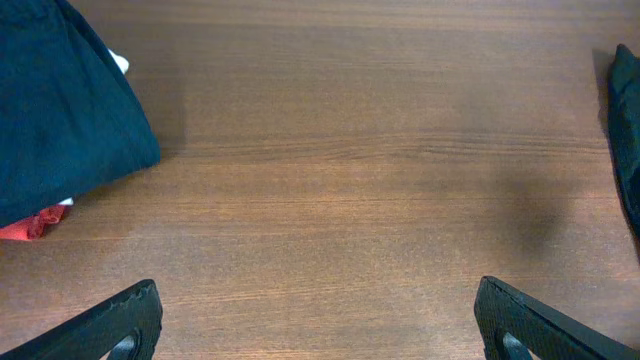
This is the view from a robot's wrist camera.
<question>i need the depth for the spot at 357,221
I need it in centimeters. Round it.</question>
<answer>roughly 40 centimeters</answer>
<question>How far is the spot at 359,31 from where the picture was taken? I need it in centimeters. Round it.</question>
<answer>roughly 56 centimeters</answer>
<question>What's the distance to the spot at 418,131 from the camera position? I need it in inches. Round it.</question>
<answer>roughly 18 inches</answer>
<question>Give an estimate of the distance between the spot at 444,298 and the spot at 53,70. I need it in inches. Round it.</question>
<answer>roughly 19 inches</answer>
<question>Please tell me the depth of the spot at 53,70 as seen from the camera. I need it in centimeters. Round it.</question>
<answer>roughly 33 centimeters</answer>
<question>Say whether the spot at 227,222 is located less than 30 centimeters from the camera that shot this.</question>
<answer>no</answer>
